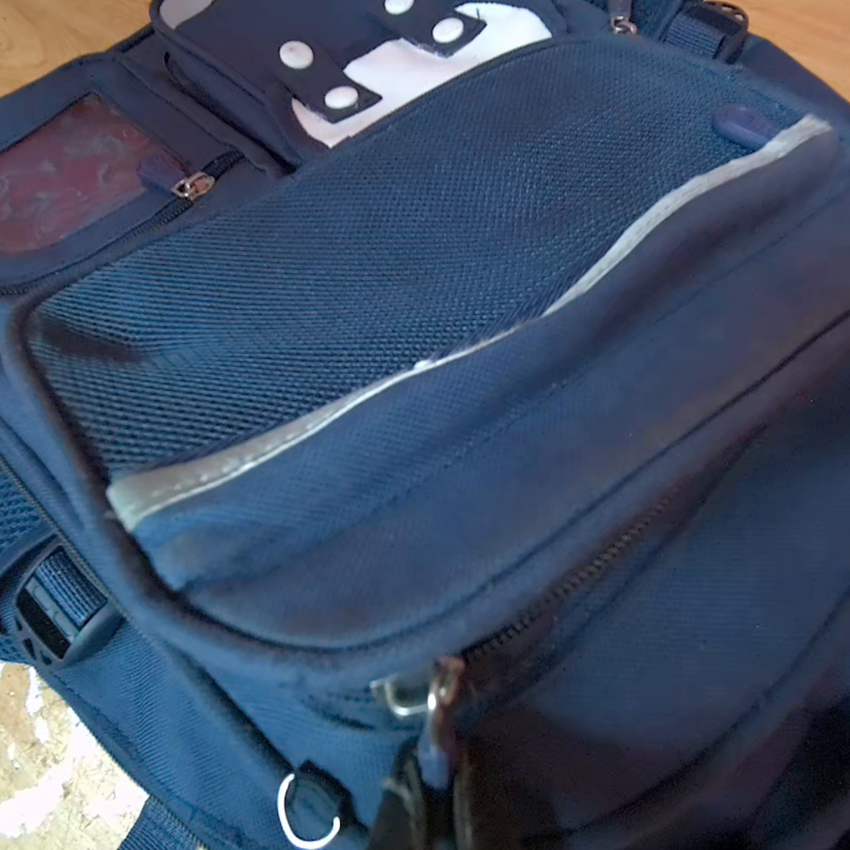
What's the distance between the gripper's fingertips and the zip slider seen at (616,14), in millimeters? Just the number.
295
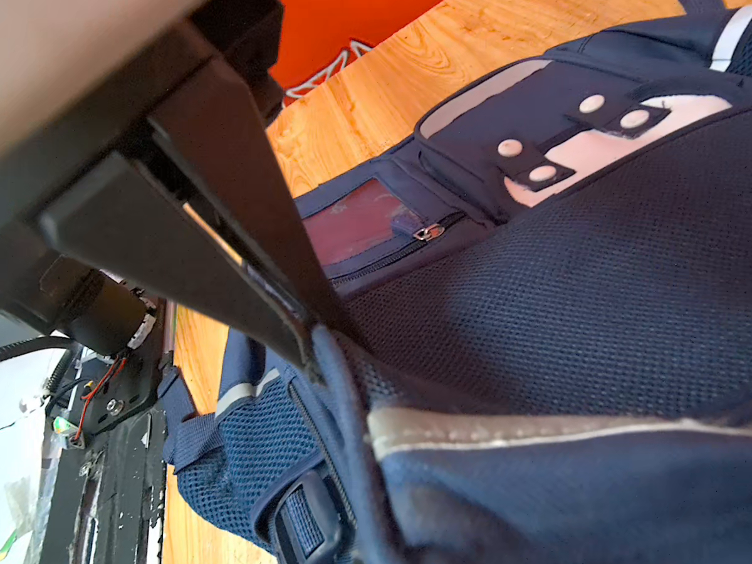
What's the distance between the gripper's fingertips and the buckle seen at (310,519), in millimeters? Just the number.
93
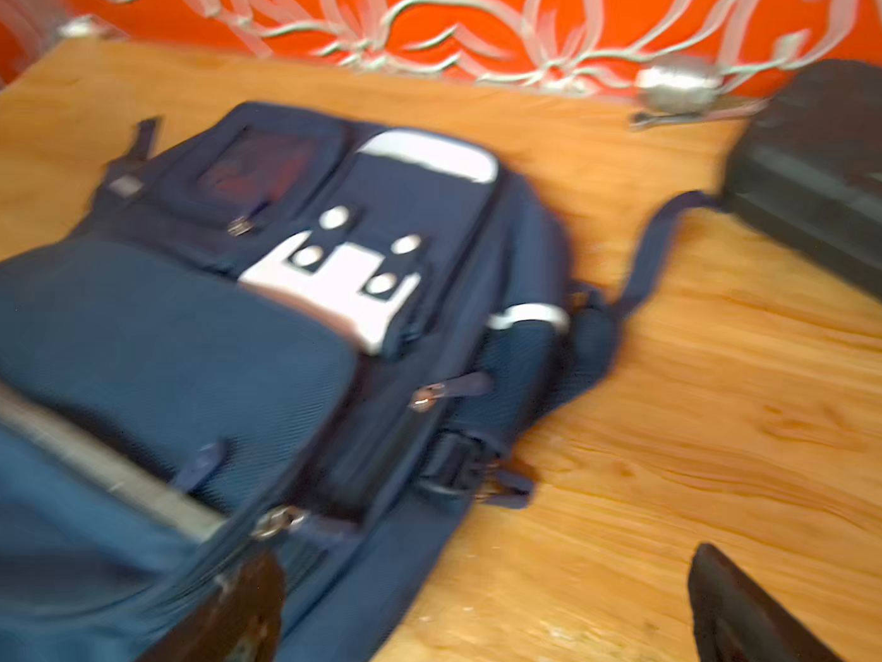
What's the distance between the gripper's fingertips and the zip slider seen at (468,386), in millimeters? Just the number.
156
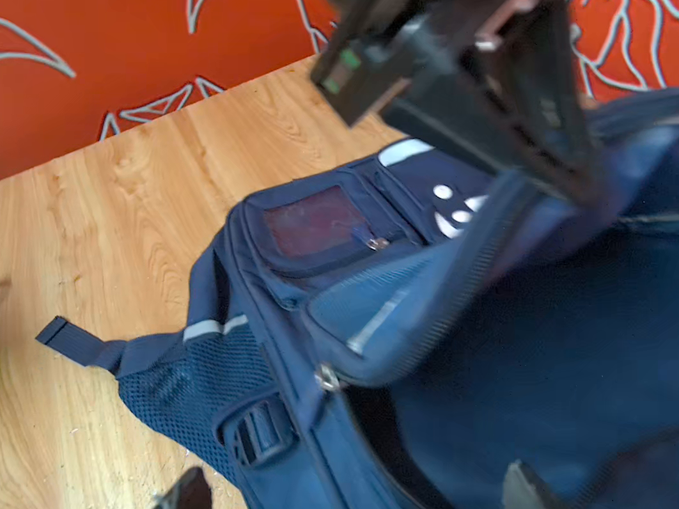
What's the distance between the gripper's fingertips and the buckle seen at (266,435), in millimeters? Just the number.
194
